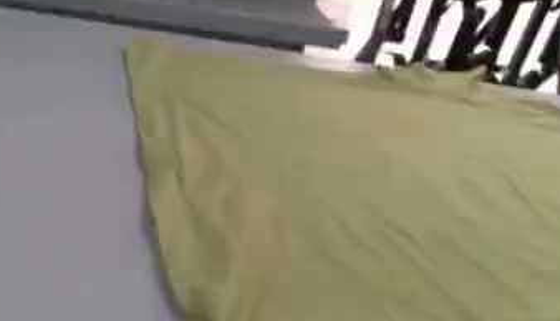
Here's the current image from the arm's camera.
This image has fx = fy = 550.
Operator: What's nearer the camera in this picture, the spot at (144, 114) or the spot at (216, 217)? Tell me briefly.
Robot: I'd say the spot at (216, 217).
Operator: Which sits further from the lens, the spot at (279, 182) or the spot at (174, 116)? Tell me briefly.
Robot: The spot at (174, 116) is the farther one.
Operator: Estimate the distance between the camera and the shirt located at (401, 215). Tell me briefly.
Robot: 362mm or so.
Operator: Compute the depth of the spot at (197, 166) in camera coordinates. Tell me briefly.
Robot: Estimated at 352mm.
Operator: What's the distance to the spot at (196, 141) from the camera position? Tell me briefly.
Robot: It's 385mm away.
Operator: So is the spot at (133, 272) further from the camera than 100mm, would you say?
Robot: Yes.
